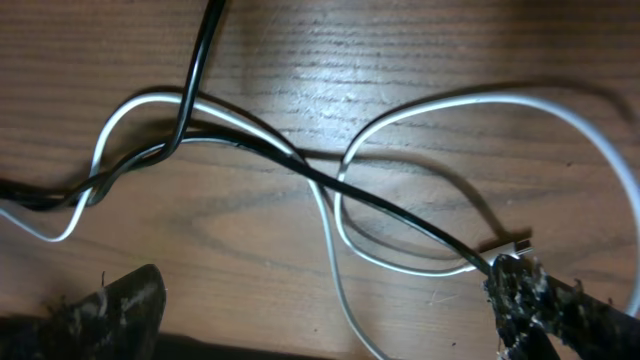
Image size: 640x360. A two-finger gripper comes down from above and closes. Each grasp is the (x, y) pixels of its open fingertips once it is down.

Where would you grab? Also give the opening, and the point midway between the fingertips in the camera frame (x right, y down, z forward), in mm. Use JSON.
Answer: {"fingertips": [[334, 202], [360, 153]], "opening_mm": 29, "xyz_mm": [12, 0, 136]}

